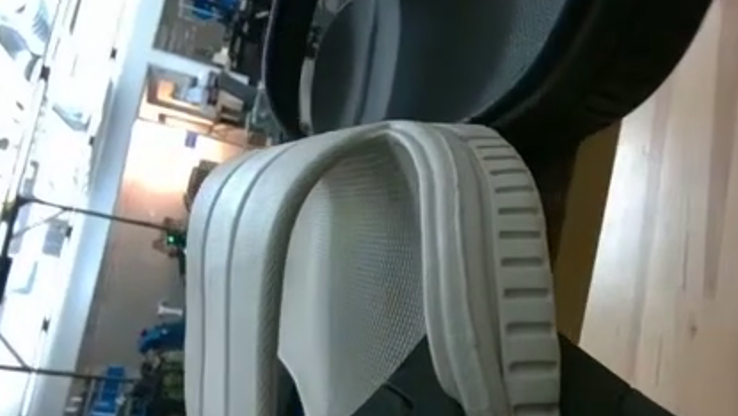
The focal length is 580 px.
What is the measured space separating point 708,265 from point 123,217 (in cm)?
394.4

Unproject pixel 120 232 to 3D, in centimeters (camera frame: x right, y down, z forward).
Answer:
(-153.4, 15.8, 382.6)

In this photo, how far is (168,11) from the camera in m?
3.880

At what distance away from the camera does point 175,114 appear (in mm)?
3897

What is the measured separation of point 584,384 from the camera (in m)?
0.070

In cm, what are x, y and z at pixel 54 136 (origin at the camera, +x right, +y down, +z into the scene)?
(-186.9, -42.4, 376.3)

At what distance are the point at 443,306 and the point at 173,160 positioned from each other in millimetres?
4018

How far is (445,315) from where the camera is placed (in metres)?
0.073

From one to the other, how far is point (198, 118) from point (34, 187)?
1029 millimetres

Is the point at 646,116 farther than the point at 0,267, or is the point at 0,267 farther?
the point at 0,267

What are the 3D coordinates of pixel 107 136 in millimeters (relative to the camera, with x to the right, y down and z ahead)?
(-1591, -436, 3826)

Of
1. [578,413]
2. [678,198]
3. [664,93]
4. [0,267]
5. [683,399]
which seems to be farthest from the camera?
[0,267]

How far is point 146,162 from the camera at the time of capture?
3.866 m

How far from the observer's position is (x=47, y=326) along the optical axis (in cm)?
374.4

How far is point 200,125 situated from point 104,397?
176.3 cm

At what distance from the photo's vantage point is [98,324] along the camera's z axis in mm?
3792

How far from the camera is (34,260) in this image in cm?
373.9

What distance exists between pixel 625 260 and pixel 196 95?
388.5cm

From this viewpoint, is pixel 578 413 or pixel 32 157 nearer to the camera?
pixel 578 413

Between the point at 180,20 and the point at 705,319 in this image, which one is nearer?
the point at 705,319

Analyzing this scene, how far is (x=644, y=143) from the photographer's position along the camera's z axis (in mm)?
322

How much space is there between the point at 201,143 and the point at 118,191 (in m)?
0.583

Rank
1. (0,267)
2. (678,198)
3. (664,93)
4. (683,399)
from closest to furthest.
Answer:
1. (683,399)
2. (678,198)
3. (664,93)
4. (0,267)
